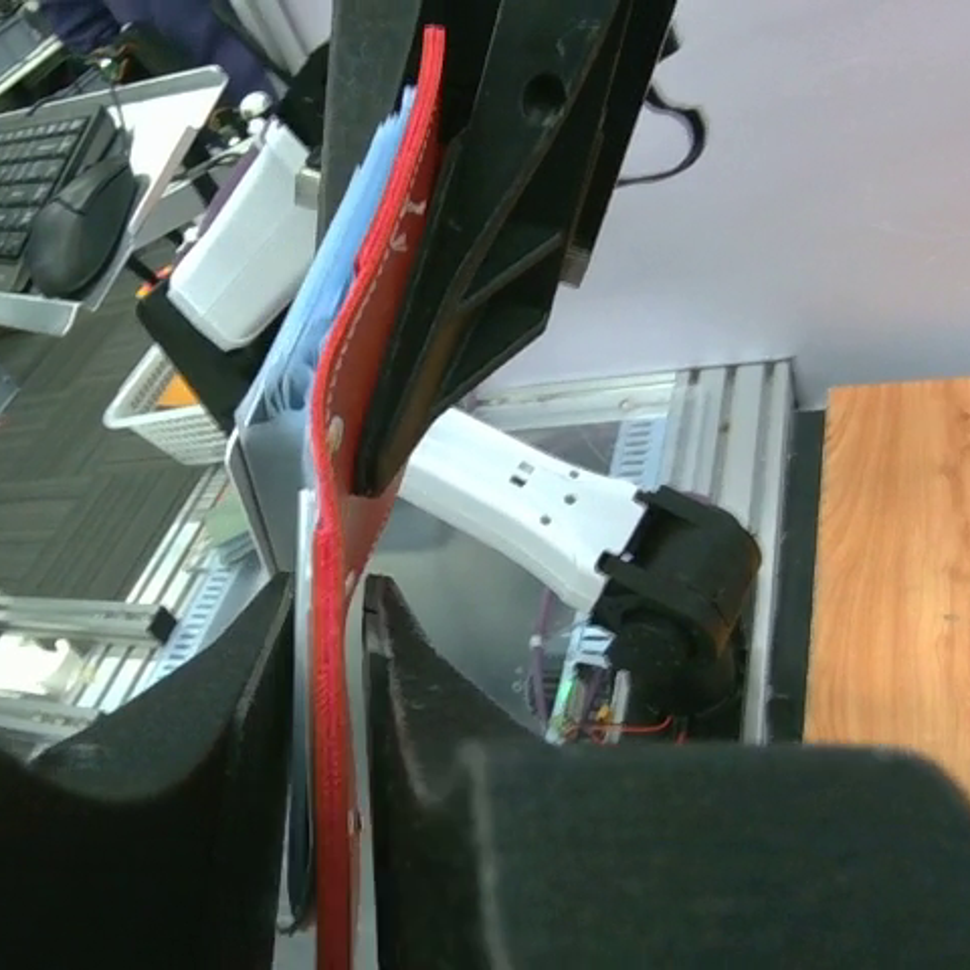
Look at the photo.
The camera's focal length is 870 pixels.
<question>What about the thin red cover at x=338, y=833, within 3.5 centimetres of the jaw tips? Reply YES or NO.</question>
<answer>NO.</answer>
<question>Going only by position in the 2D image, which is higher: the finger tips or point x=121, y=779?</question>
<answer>The finger tips.</answer>
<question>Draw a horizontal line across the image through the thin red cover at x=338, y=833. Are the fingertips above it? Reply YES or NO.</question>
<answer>YES.</answer>
